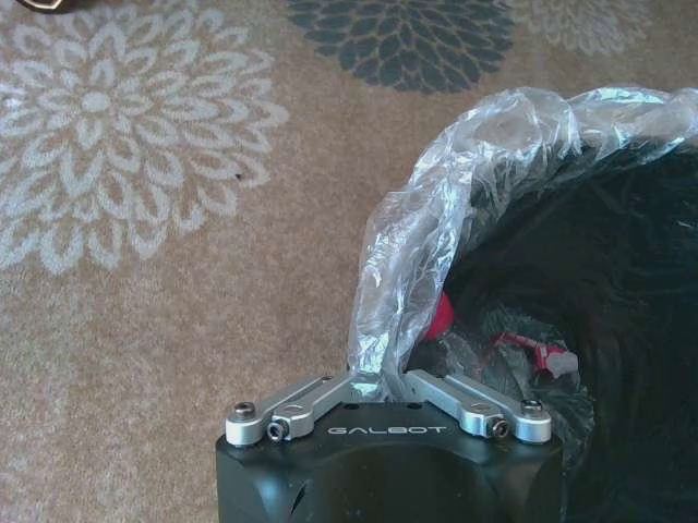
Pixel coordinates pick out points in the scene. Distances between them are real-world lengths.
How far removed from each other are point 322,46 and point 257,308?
1.320 feet

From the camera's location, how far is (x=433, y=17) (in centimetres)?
68.5

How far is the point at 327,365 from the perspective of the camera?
0.454 meters

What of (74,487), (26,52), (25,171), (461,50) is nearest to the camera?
(74,487)

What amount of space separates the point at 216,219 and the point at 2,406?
26.4 cm

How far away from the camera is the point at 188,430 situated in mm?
405

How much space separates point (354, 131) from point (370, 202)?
0.352 ft

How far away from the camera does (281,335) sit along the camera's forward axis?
0.456 metres

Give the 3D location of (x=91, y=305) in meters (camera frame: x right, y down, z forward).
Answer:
(-0.263, 0.039, 0.431)

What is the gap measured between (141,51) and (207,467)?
1.698 ft

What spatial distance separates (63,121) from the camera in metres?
0.502

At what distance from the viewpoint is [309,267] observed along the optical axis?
48.9 centimetres

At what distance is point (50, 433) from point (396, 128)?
1.699 feet

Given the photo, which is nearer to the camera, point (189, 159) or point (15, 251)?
point (15, 251)

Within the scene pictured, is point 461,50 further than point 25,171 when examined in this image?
Yes

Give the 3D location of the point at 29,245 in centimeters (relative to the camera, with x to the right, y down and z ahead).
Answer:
(-33.4, -2.2, 44.2)

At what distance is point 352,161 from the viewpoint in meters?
0.554

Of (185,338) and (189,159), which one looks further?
(189,159)

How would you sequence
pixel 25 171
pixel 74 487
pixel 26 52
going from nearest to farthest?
pixel 74 487 < pixel 25 171 < pixel 26 52

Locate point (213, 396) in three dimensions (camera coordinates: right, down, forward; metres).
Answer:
(-0.135, 0.127, 0.421)

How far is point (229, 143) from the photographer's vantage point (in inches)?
20.91

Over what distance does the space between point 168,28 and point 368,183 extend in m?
0.350

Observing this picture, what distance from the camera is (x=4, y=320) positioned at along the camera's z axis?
411mm
